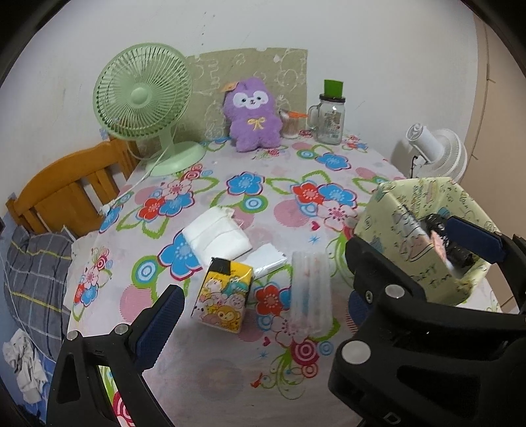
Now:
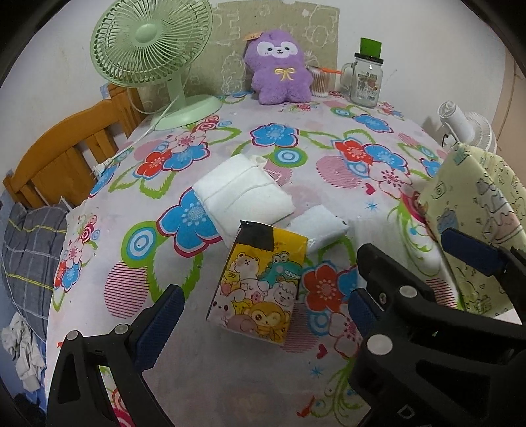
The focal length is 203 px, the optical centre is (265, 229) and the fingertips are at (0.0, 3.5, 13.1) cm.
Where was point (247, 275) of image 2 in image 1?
[215, 290]
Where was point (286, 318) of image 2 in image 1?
[238, 316]
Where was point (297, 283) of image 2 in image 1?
[245, 295]
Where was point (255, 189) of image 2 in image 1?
[224, 234]
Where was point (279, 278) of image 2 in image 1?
[233, 292]
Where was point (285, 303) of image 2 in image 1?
[237, 307]
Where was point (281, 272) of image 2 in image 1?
[235, 288]
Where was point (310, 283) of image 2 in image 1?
[260, 297]
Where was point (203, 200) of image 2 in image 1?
[189, 241]
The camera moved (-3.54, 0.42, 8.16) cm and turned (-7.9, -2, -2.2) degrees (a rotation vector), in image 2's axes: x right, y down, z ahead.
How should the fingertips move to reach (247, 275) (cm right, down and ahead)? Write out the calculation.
Same point in image 1: (215, 290)
Lens distortion: too large to triangulate
Depth by eye ≈ 12.4 cm
Right of the camera = (x - centre x) × depth / focal length = (247 - 265) × 12.4 / 203 = -1.1 cm
Down from the camera = (y - centre y) × depth / focal length = (275 - 229) × 12.4 / 203 = 2.8 cm
From the fingertips = (right, down, depth) - fingertips = (-1.1, 2.8, 12.4) - (0.0, 3.5, 13.1) = (-1.1, -0.7, -0.7) cm
Between the fingers? yes
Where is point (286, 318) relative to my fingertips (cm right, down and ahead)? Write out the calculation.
Same point in image 1: (238, 316)
Lens distortion: too large to triangulate
Depth by eye ≈ 11.2 cm
Right of the camera ≈ 1.3 cm
Down from the camera ≈ 5.3 cm
From the fingertips = (right, down, depth) - fingertips = (1.3, 5.3, 11.2) - (0.0, 3.5, 13.1) = (1.3, 1.8, -1.9) cm
Between the fingers? maybe
